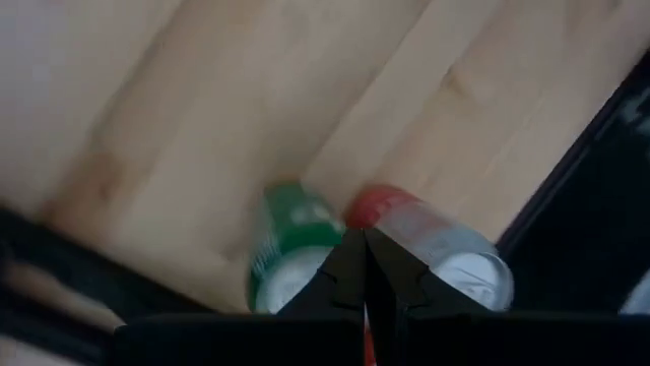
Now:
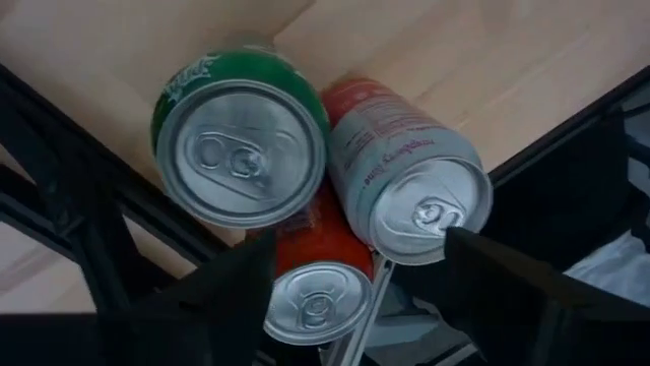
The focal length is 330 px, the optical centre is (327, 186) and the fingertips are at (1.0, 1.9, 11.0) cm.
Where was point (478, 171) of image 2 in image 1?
[491, 254]
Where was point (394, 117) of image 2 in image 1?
[412, 225]
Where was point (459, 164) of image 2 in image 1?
[473, 253]
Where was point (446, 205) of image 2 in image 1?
[474, 287]
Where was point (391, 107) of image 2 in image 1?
[408, 218]
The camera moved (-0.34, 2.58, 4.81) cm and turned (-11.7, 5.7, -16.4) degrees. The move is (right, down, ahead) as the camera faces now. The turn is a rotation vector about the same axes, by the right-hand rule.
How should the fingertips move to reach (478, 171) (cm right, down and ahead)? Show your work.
In image 1: (491, 254)
Lens distortion: small
With the camera's turn undone = (491, 254) rotated by (11.7, -5.7, 16.4) degrees = (433, 221)
Disparity in y = 221 - 171 = 50 px
Pixels from centre = 221 - 186 = 35 px
Depth = (focal length · move down - pixels from centre · move ahead) / disparity = (330 · 2.58 - 35 · 4.81) / 50 = (851.4 - 168.35) / 50 = 683.05 / 50 = 13.7 cm
Right of the camera = (x - centre x) · depth / focal length = (478 - 327) · 13.7 / 330 = 6.3 cm
Down from the camera = (y - centre y) · depth / focal length = (171 - 186) · 13.7 / 330 = -0.6 cm
Offset = (right, down, depth) - fingertips = (6.3, -0.6, 13.7) - (1.0, 1.9, 11.0) = (5.3, -2.5, 2.7) cm
Would the fingertips close on that exact spot? no
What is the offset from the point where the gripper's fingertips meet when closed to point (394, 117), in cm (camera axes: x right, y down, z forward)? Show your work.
In image 1: (412, 225)
Lens distortion: small
With the camera's turn undone = (412, 225) rotated by (11.7, -5.7, 16.4) degrees = (373, 175)
Disparity in y = 175 - 117 = 58 px
Pixels from centre = 175 - 186 = -11 px
Depth = (focal length · move down - pixels from centre · move ahead) / disparity = (330 · 2.58 - (-11) · 4.81) / 58 = (851.4 - (-52.91)) / 58 = 904.31 / 58 = 15.6 cm
Right of the camera = (x - centre x) · depth / focal length = (394 - 327) · 15.6 / 330 = 3.2 cm
Down from the camera = (y - centre y) · depth / focal length = (117 - 186) · 15.6 / 330 = -3.3 cm
Offset = (right, down, depth) - fingertips = (3.2, -3.3, 15.6) - (1.0, 1.9, 11.0) = (2.2, -5.2, 4.6) cm
Would the fingertips close on that exact spot? no
